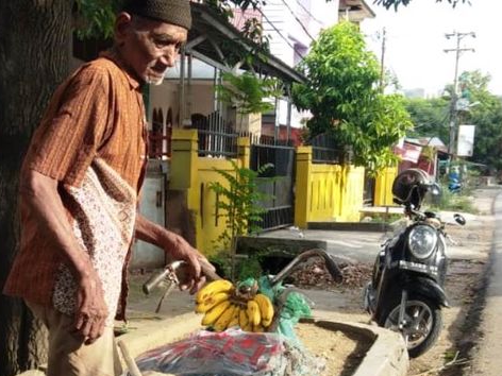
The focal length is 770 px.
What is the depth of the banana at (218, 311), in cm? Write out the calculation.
Opposite edges: (201, 317), (231, 306)
Physical span ≈ 14.1 cm
Span in pixels = sqrt((231 - 201)^2 + (317 - 306)^2) = 32 px
Depth = focal length * physical span / span in pixels = 770 * 14.1 / 32 = 339.3 cm
